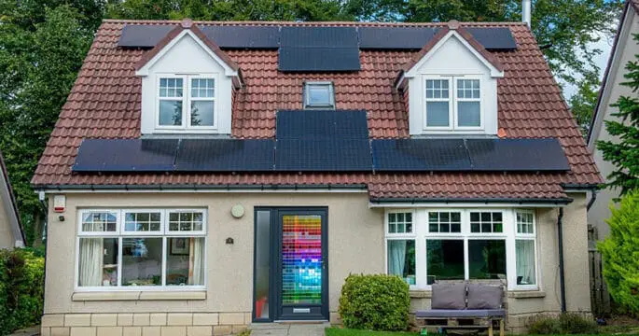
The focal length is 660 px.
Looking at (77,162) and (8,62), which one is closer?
(77,162)

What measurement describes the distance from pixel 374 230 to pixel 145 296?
5171 millimetres

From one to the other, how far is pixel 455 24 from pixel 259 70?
5.22 metres

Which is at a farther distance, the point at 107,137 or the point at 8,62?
the point at 8,62

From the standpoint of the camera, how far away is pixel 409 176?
14961 mm

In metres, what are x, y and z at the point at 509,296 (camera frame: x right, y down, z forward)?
(4.11, 2.77, 14.30)

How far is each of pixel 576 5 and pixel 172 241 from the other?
76.9ft

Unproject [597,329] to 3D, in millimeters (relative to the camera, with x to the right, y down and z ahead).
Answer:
(5748, 3327, 13703)

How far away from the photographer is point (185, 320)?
14.3 meters

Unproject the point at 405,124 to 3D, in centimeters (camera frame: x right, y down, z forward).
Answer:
(210, -106, 1622)

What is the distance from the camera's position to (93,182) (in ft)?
47.2

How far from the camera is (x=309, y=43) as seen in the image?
18.5 meters

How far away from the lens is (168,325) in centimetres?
1427

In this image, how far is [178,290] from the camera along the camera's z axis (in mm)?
14539

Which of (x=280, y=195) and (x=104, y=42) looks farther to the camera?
(x=104, y=42)

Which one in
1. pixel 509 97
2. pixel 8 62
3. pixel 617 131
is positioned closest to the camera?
pixel 617 131

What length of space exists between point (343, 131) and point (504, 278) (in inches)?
195

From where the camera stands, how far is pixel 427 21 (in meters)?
31.0

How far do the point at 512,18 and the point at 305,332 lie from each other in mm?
21944

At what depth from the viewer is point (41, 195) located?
14.2m

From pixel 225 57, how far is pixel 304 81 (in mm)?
2405

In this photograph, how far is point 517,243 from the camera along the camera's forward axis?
14.7 m

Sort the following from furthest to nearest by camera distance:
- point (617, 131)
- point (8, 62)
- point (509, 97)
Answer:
1. point (8, 62)
2. point (509, 97)
3. point (617, 131)
